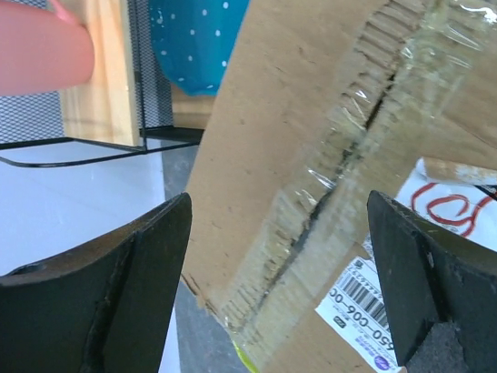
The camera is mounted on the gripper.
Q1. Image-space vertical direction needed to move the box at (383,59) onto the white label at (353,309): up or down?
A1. Down

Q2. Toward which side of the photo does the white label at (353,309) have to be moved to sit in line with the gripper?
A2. Left

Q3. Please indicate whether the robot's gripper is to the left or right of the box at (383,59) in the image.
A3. Left

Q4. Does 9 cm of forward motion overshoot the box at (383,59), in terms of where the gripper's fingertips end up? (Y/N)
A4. Y

